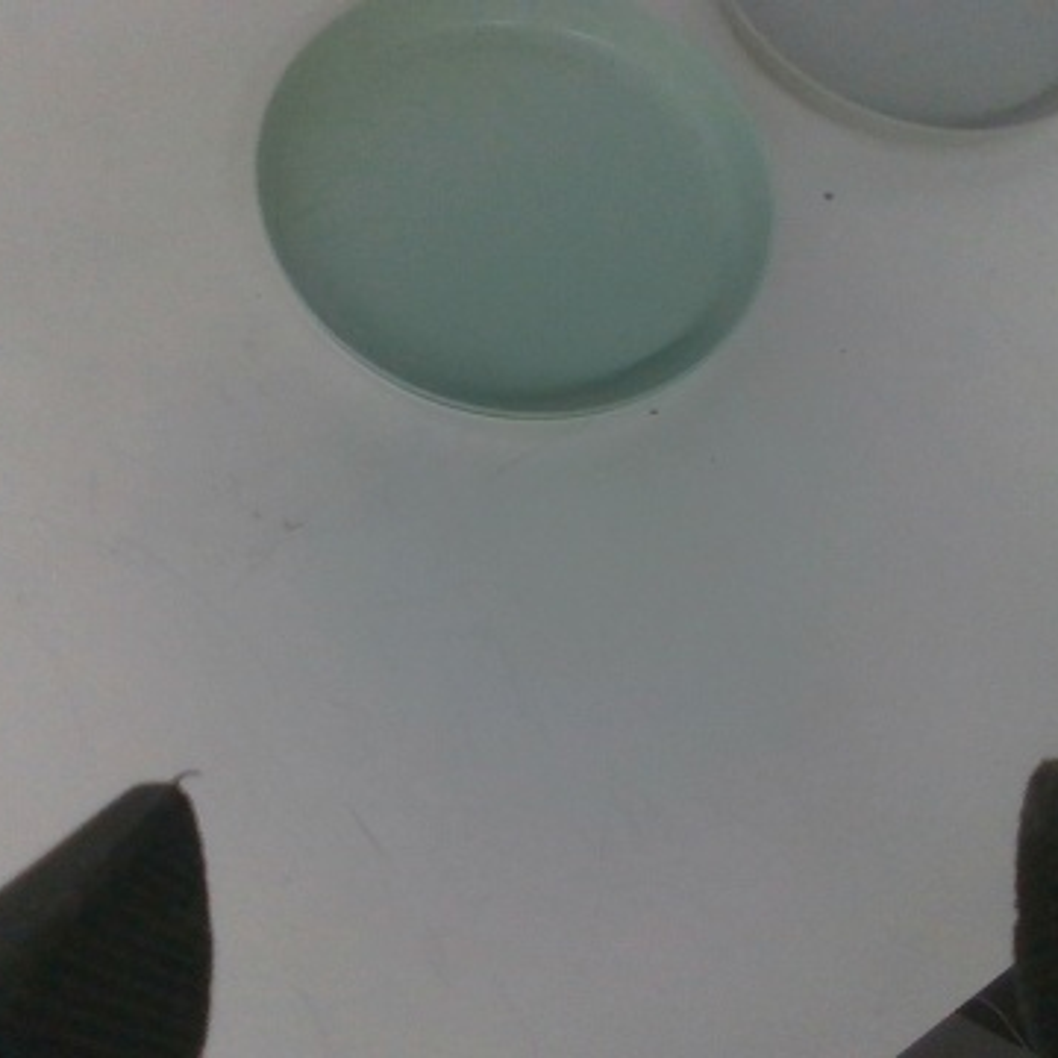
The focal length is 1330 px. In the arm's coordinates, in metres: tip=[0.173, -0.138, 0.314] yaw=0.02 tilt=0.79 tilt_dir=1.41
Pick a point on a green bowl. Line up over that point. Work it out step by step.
Green bowl: at (509, 198)
Spot straight below the gripper: (432, 1017)
Offset right in the image ≈ 0.027 m
Offset up in the image ≈ 0.281 m
Image right, in the arm's axes = (cos(yaw), sin(yaw)) = (cos(0.02), sin(0.02)) = (1.000, 0.020)
Image up, in the arm's axes = (-sin(yaw), cos(yaw)) = (-0.020, 1.000)
Move = offset right × image right + offset up × image up = 0.027 × (1.000, 0.020) + 0.281 × (-0.020, 1.000) = (0.021, 0.282) m
New position = tip + move = (0.173, -0.138) + (0.021, 0.282) = (0.194, 0.144) m
Length of the move = √(0.021² + 0.282²) = 0.283 m
Lined up before moving (within 0.02 m)? 0.283 ≥ 0.02, so no
